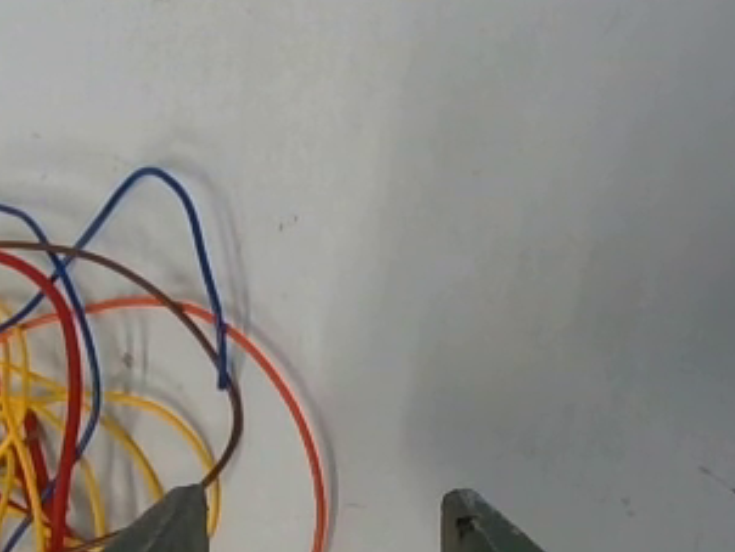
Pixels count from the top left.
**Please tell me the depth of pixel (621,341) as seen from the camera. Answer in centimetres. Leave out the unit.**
16.7

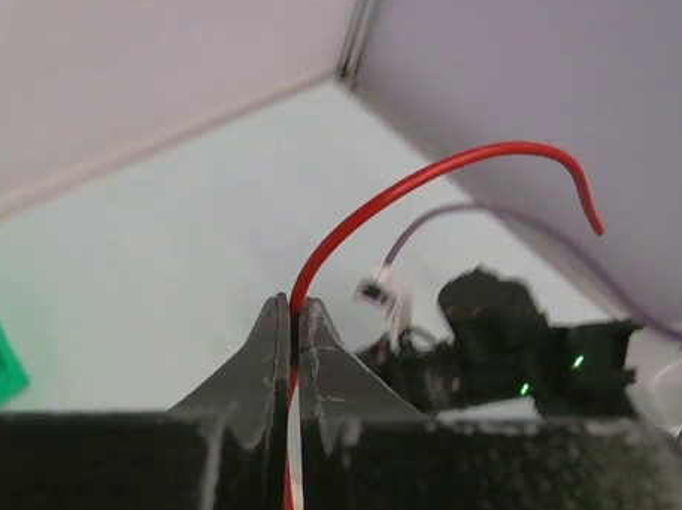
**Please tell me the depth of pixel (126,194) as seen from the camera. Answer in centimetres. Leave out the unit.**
73.8

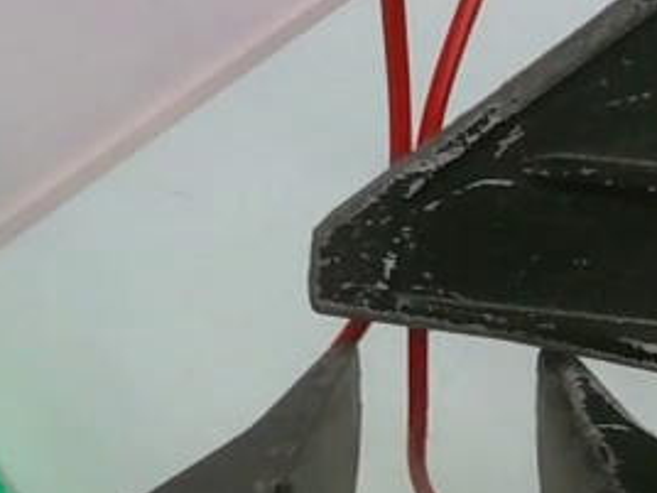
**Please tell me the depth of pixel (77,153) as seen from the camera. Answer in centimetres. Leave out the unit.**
76.3

